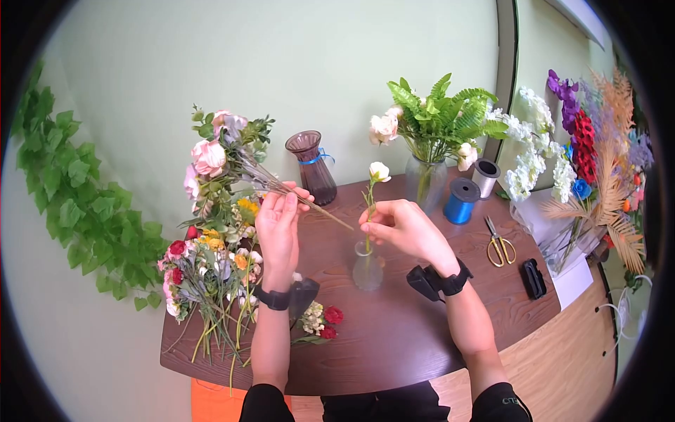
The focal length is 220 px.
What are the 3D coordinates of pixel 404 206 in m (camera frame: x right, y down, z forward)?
(0.104, -0.011, 0.290)

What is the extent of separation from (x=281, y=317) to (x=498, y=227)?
59.2 cm

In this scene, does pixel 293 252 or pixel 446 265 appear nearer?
pixel 446 265

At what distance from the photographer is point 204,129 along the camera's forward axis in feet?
0.782

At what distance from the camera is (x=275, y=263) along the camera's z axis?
1.016 feet

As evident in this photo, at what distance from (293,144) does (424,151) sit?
0.343 meters

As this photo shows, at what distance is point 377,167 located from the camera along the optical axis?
0.324 meters

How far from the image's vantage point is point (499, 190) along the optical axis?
1.798ft

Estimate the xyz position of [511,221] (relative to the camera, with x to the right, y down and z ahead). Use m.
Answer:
(0.538, 0.020, 0.473)

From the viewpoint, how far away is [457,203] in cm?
49.9

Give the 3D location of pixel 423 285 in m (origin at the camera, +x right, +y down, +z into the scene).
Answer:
(0.142, 0.108, 0.295)

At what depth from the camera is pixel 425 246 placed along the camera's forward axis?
26.7 centimetres

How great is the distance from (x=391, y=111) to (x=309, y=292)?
34.8 cm

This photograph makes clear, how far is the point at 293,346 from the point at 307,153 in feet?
1.527

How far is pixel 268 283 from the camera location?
1.023 feet

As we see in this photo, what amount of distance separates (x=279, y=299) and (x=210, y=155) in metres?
0.237

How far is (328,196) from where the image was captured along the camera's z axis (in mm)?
655

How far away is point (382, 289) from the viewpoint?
461mm

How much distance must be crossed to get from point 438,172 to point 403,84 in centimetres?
21.0

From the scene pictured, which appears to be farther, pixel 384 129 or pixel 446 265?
pixel 384 129
